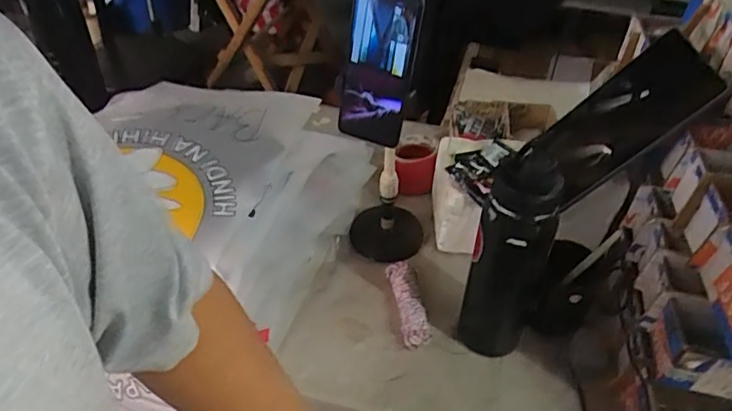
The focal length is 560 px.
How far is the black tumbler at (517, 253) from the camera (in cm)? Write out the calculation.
Edges: (539, 150), (481, 354)
Physical span ≈ 23.8 cm
Span in the image = √((539 - 481)² + (354 - 150)²) = 212 px
Distance from the camera = focal length · physical span / span in the image = 560 · 23.8 / 212 = 62.9 cm
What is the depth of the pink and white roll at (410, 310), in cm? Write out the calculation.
Edges: (397, 262), (419, 345)
Physical span ≈ 11.3 cm
Span in the image = √((419 - 397)² + (345 - 262)²) = 86 px
Distance from the camera = focal length · physical span / span in the image = 560 · 11.3 / 86 = 73.6 cm
